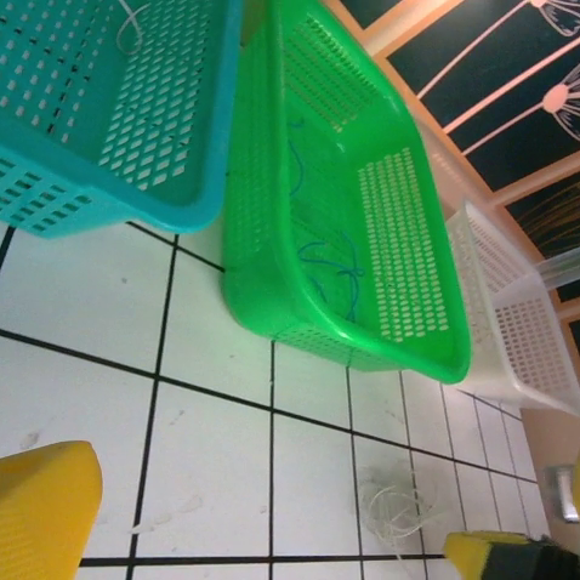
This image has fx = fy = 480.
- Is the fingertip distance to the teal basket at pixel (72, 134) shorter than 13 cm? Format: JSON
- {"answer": false}
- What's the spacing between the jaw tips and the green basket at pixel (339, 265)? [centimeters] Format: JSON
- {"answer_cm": 42.0}
